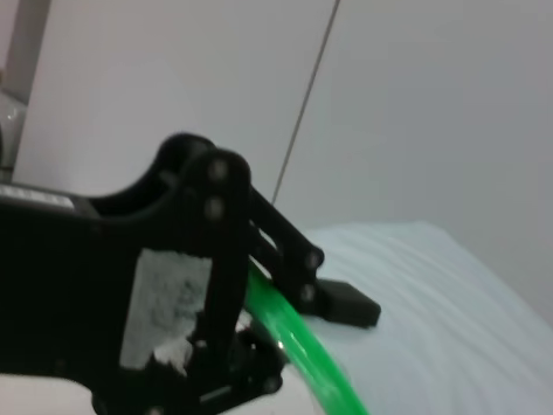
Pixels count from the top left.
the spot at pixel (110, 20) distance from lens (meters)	0.75
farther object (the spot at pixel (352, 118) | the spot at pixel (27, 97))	spot at pixel (27, 97)
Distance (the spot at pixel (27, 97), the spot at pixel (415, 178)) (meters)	0.57
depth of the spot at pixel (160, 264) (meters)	0.18
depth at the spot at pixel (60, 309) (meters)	0.17
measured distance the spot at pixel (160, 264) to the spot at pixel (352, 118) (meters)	0.38
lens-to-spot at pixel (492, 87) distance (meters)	0.47
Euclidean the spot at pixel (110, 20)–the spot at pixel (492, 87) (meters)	0.44
